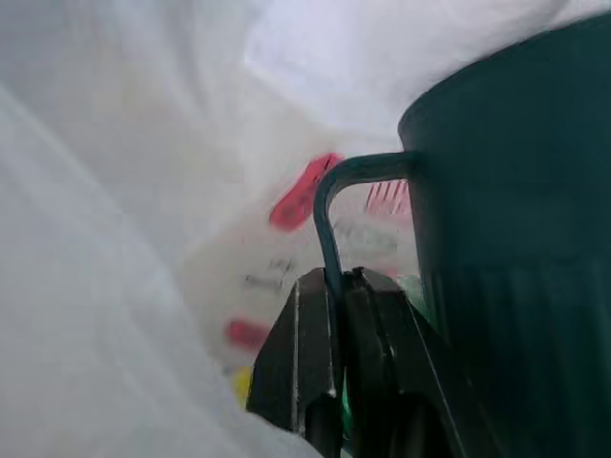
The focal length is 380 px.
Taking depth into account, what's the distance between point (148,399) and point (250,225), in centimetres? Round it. 11 cm
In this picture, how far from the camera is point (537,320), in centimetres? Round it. 7 cm
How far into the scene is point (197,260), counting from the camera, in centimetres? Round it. 21 cm
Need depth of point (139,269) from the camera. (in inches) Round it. 8 in
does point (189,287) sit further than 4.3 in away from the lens yes
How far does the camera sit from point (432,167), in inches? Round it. 3 in
